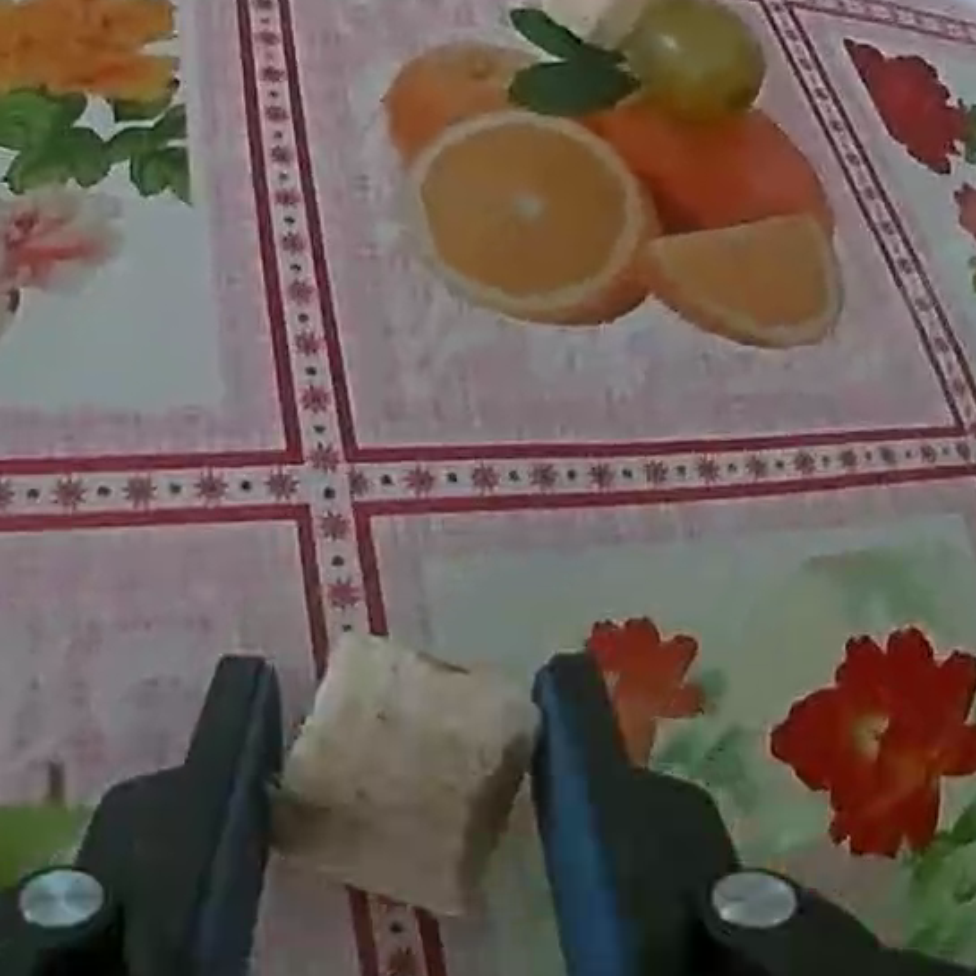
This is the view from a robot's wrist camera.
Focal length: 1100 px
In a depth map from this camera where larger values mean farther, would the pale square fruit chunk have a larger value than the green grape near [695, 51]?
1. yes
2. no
2. no
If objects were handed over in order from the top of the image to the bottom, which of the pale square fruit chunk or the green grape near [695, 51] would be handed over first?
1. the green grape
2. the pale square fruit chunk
1. the green grape
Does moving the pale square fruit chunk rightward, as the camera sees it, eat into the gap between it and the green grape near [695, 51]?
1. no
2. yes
2. yes
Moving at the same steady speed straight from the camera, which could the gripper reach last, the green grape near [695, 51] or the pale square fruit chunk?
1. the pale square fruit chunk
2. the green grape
2. the green grape
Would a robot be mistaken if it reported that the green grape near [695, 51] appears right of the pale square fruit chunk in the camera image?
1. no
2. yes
1. no
